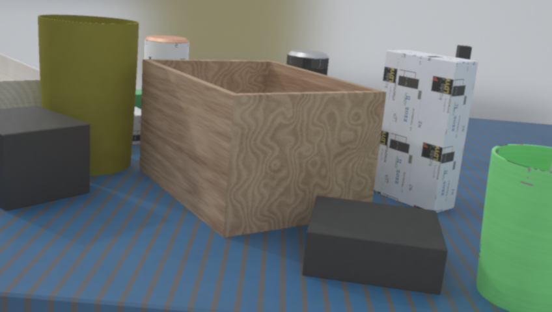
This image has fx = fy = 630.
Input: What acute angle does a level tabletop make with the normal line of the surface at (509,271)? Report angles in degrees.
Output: 4
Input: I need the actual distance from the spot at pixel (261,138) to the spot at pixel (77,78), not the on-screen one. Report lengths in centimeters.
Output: 22.4
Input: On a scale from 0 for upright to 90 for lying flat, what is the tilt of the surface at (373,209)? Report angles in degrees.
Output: 90
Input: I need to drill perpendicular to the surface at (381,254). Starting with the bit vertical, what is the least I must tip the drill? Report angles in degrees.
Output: 90
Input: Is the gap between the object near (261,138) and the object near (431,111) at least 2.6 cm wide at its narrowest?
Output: Yes.
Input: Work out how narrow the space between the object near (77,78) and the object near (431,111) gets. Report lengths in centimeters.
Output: 26.5
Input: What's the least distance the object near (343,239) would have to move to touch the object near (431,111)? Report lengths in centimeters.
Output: 9.5
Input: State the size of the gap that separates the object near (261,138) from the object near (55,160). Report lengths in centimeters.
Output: 7.3
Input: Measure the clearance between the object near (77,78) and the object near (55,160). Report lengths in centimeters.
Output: 0.6
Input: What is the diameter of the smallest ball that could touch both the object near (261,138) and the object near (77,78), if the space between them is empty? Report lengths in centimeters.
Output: 0.8
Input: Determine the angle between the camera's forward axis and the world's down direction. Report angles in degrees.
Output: 75
